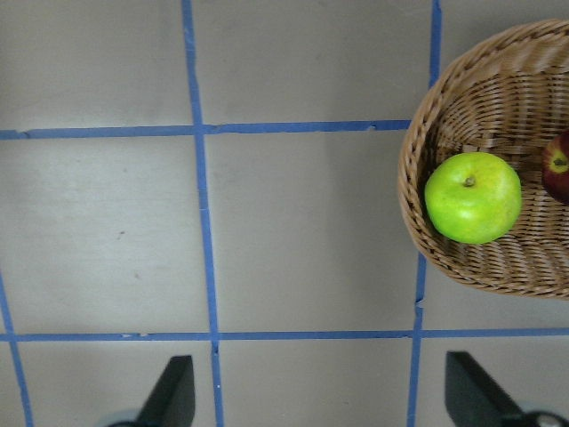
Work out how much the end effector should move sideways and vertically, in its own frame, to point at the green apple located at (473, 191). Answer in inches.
right 5.9 in, then up 2.1 in
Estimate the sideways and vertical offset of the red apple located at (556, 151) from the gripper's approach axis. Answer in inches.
right 9.3 in, then up 3.5 in
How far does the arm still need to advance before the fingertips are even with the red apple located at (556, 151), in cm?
23.3 cm
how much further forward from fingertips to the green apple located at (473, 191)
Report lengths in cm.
20.6 cm
